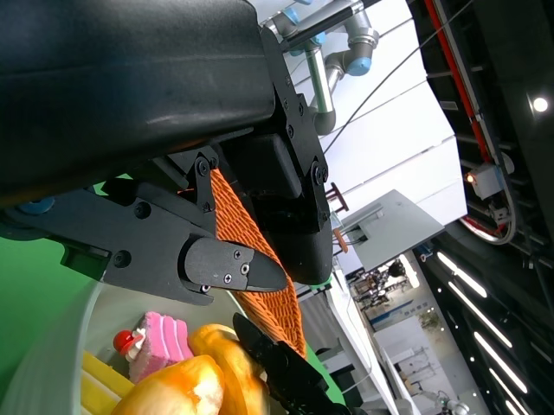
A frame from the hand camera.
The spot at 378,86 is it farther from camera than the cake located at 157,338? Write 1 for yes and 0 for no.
1

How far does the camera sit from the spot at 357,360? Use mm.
1219 millimeters.

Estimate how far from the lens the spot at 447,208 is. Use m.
2.23 meters.

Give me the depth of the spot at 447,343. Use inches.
222 inches.

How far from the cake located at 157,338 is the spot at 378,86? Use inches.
69 inches.

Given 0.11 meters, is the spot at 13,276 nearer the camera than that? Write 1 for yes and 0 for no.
0

